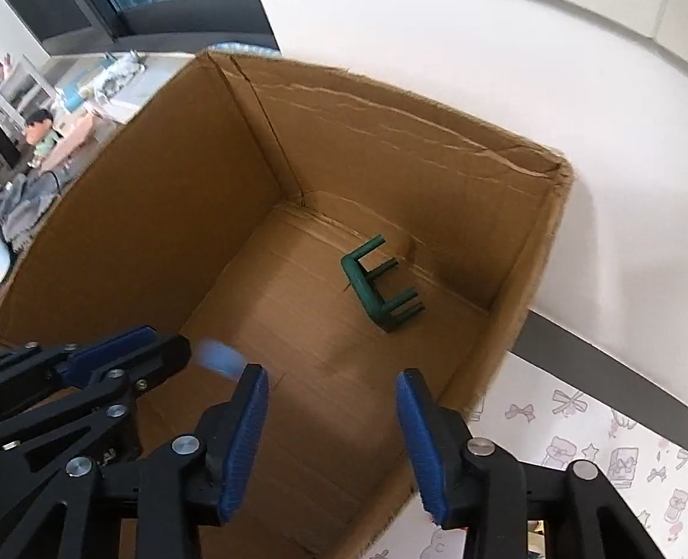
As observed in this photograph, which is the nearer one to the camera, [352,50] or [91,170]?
[352,50]

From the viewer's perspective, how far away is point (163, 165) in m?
0.257

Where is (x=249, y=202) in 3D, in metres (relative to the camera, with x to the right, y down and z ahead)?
(-0.096, -0.079, 0.363)

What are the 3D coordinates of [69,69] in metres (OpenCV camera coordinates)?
(-0.732, -0.573, 0.662)

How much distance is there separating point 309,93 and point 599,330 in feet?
1.014

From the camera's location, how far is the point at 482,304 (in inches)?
12.27

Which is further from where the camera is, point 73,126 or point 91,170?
point 73,126

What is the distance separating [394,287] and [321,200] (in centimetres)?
11.4

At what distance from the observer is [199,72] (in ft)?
0.771

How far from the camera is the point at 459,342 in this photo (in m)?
0.309

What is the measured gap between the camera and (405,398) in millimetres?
106

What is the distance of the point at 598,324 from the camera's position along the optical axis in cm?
26.7

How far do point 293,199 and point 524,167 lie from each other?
27.7cm

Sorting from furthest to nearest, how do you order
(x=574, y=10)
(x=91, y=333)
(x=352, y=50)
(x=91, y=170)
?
(x=91, y=333)
(x=91, y=170)
(x=352, y=50)
(x=574, y=10)

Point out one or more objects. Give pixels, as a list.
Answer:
- green toy stool (363, 287)

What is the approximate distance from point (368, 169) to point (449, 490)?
23.7 cm

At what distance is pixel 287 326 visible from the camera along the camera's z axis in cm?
34.4

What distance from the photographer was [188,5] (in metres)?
0.414
